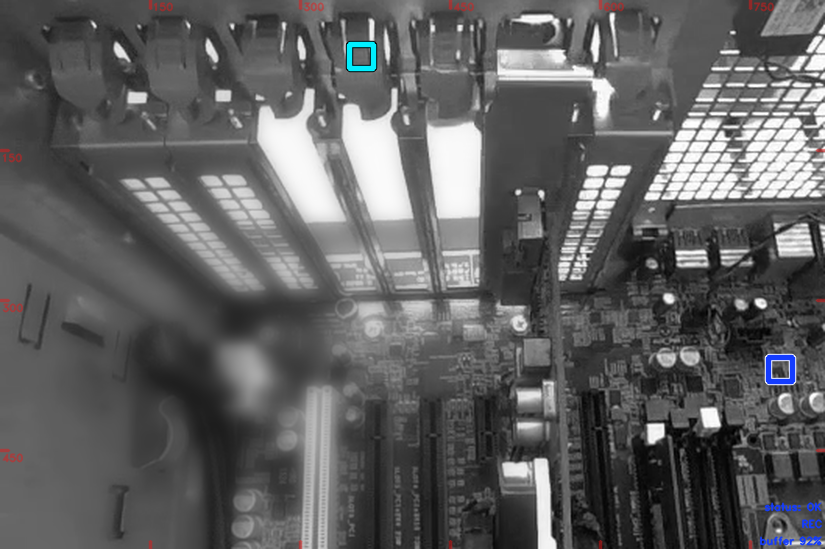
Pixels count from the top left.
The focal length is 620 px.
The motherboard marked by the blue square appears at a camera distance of 24.6 centimeters.
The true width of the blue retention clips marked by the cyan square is 1.2 centimeters.
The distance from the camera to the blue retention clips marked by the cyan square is 13.4 centimeters.
